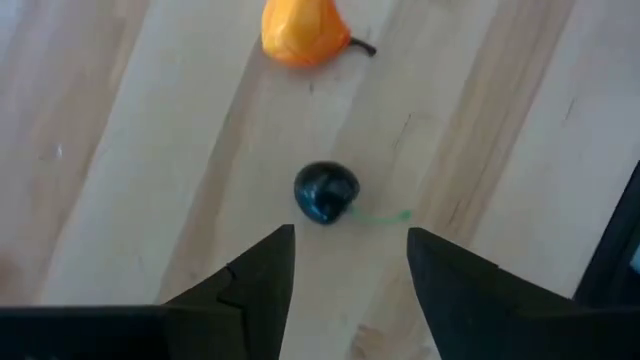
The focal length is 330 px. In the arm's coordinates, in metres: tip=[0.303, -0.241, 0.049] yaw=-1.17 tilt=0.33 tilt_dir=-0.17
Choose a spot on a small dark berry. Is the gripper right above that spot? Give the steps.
Small dark berry: pixel (327, 192)
Going straight down, the gripper lands at: (337, 225)
Error right in the image ≈ -0.005 m
Error up in the image ≈ 0.014 m
Image right, in the arm's axes = (cos(yaw), sin(yaw)) = (cos(-1.17), sin(-1.17)) = (0.390, -0.921)
Image up, in the arm's axes = (-sin(yaw), cos(yaw)) = (0.921, 0.390)
Move = error right × image right + error up × image up = -0.005 × (0.390, -0.921) + 0.014 × (0.921, 0.390) = (0.011, 0.010) m
New position = tip + move = (0.303, -0.241) + (0.011, 0.010) = (0.314, -0.231) m
Length of the move = √(0.011² + 0.010²) = 0.015 m
Lined up (within 0.02 m)? 0.015 < 0.02, so yes
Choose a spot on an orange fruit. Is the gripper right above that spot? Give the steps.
Orange fruit: pixel (303, 29)
Going straight down, the gripper lands at: (337, 225)
Error right in the image ≈ -0.014 m
Error up in the image ≈ 0.073 m
Image right, in the arm's axes = (cos(yaw), sin(yaw)) = (cos(-1.17), sin(-1.17)) = (0.390, -0.921)
Image up, in the arm's axes = (-sin(yaw), cos(yaw)) = (0.921, 0.390)
Move = error right × image right + error up × image up = -0.014 × (0.390, -0.921) + 0.073 × (0.921, 0.390) = (0.062, 0.041) m
New position = tip + move = (0.303, -0.241) + (0.062, 0.041) = (0.365, -0.200) m
Length of the move = √(0.062² + 0.041²) = 0.074 m
Lined up (within 0.02 m)? 0.074 ≥ 0.02, so no
